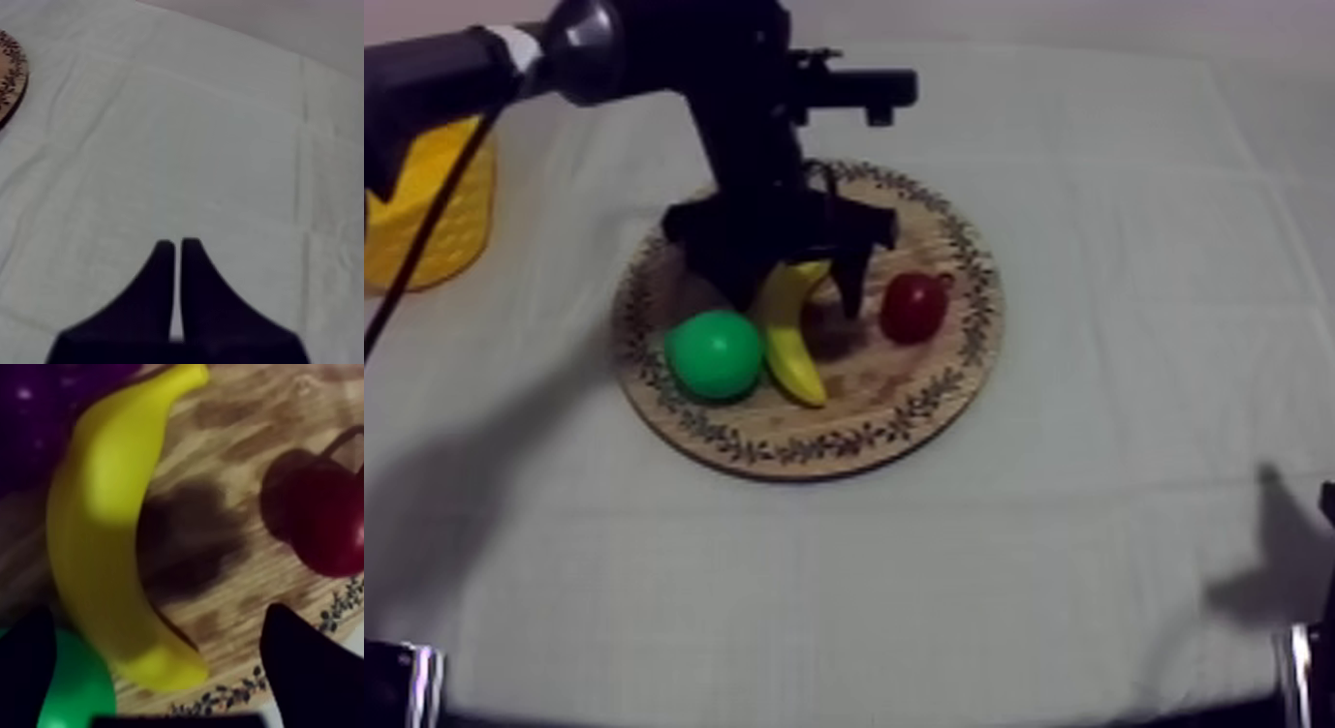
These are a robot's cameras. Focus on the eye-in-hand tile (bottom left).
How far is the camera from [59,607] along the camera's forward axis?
6.85 inches

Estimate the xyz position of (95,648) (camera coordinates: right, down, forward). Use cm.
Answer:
(-3.6, 4.3, 15.1)

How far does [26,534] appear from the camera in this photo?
0.156 metres

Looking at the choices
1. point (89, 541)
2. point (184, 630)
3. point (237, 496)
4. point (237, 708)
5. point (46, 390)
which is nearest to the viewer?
point (46, 390)

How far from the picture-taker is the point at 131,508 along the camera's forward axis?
0.423 feet

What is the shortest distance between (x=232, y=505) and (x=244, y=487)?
10mm

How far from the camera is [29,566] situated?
0.162m

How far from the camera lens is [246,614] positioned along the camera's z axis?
0.666ft

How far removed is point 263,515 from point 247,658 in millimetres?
88

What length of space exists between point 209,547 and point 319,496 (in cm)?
6.0

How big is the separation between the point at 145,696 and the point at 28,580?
99 mm

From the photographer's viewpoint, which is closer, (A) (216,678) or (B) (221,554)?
(B) (221,554)

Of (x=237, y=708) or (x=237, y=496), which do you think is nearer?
(x=237, y=496)

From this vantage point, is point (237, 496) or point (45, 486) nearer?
point (45, 486)

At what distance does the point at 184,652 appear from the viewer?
0.174m

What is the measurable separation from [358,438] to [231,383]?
0.070m

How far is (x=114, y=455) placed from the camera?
11.9 cm

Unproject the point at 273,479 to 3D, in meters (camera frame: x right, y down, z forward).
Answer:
(0.043, -0.031, 0.169)

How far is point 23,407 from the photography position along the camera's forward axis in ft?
0.293

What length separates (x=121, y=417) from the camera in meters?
0.118

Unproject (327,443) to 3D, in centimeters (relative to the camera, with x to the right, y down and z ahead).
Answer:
(7.0, -4.9, 16.5)

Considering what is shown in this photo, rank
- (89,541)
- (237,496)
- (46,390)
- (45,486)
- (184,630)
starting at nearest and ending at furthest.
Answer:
(46,390)
(89,541)
(45,486)
(237,496)
(184,630)

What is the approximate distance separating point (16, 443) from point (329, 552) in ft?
0.392
